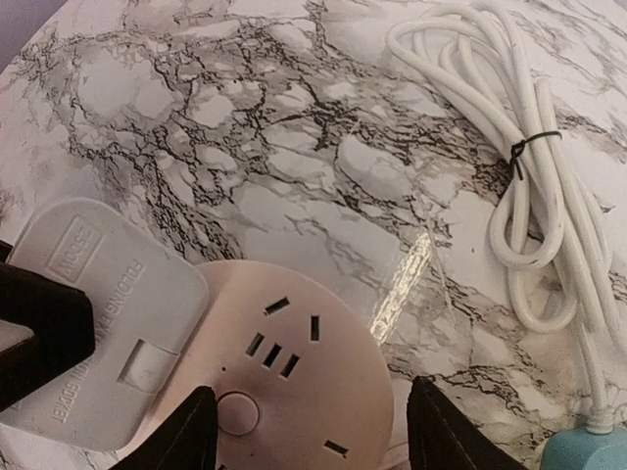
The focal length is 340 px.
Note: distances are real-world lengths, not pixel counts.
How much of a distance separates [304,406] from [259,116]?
0.443 ft

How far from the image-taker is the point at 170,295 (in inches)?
3.33

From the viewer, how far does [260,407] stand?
95 mm

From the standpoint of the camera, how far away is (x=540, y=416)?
0.109 m

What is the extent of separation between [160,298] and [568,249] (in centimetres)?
14.2

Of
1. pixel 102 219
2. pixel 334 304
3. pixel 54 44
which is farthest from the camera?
pixel 54 44

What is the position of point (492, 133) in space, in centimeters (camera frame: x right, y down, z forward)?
(8.8, -4.6, 13.8)

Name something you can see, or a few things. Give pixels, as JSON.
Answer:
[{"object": "single black tie", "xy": [518, 151]}]

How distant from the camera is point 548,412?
109 millimetres

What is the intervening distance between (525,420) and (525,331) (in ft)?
0.134

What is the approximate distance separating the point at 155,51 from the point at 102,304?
0.633ft

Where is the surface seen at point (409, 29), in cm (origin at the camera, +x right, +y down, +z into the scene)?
(5.7, -11.1, 15.6)

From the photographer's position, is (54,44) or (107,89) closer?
(107,89)

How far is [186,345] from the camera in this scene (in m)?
0.099

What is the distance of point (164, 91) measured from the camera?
17.8 cm

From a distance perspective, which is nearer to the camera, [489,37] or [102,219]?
[102,219]

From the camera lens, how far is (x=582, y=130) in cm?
14.7

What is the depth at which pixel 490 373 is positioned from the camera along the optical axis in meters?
0.119
